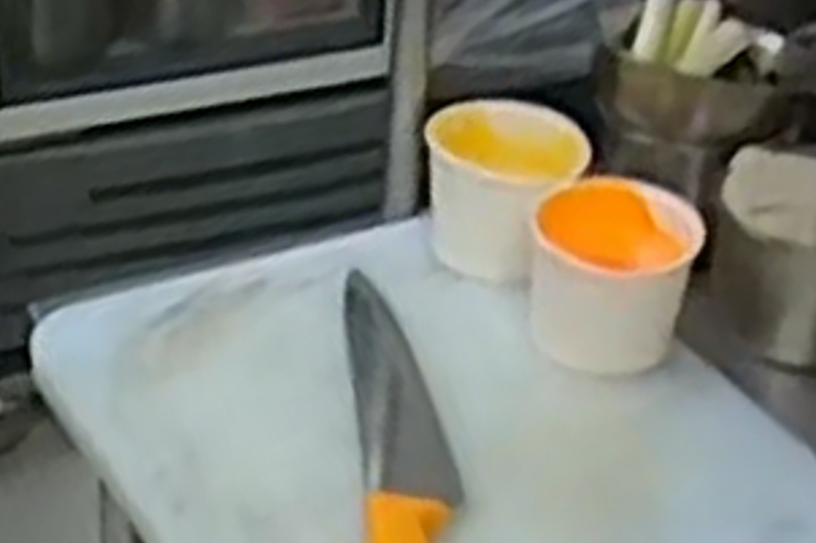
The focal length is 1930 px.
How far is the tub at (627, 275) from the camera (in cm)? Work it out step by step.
Endpoints: (616, 176), (616, 376)
True size: about 11.4 cm
Apparent size = 376 - 176 = 200 px
Distance from the camera = focal length * true size / apparent size = 1930 * 11.4 / 200 = 110.0 cm
